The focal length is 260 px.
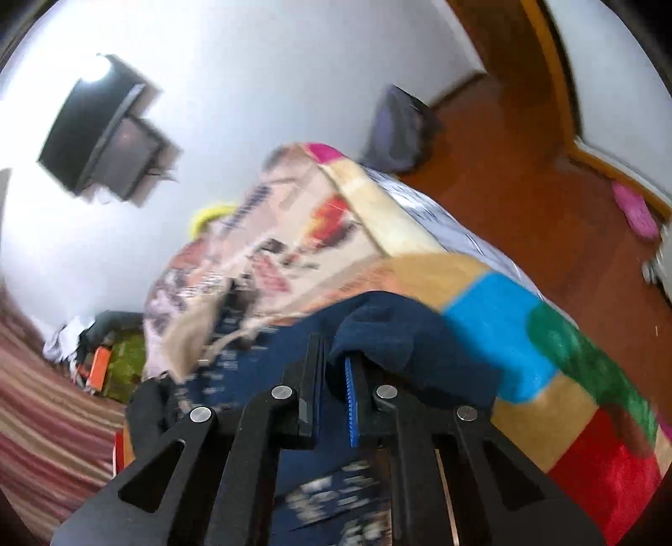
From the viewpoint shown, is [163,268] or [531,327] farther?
[163,268]

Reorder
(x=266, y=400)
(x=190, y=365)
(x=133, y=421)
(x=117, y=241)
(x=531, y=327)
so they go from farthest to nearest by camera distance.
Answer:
(x=117, y=241)
(x=133, y=421)
(x=190, y=365)
(x=531, y=327)
(x=266, y=400)

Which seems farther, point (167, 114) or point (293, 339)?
point (167, 114)

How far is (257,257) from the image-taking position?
0.569 meters

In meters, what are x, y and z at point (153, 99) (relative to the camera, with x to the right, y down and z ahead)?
(-0.873, -0.899, 0.842)

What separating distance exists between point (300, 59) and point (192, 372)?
1430 mm

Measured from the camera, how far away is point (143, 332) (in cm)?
155.2

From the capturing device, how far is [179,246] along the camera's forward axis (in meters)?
1.364

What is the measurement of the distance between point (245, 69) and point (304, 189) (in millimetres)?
972

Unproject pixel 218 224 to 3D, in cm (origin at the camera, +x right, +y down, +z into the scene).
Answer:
(-31.1, -15.4, 68.2)

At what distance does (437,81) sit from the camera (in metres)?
1.235

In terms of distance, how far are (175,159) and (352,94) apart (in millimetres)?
1019

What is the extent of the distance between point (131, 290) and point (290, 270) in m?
1.579

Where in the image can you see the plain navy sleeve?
[378, 332]

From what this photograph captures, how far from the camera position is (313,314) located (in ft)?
0.720

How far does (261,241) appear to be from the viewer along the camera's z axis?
1.930ft

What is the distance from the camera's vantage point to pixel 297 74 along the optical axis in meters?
1.032

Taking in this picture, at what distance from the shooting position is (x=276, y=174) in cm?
63.0
